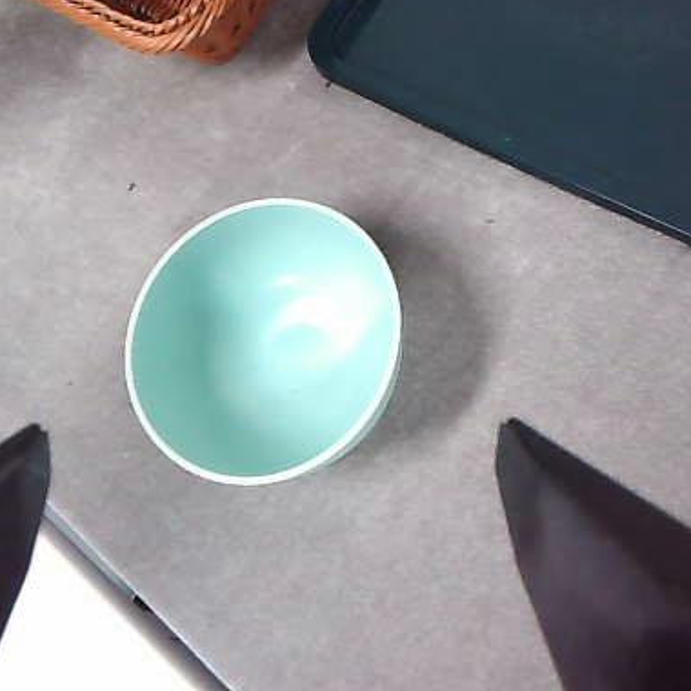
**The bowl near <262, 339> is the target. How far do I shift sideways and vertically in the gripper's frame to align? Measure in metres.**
It's 0.005 metres left and 0.107 metres down in the gripper's frame.

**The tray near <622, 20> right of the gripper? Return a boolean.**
true

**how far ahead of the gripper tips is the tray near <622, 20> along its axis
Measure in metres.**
The tray near <622, 20> is 0.287 metres ahead.

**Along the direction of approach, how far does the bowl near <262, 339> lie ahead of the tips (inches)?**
About 9.5 inches.

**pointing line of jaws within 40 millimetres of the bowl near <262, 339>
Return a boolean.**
false

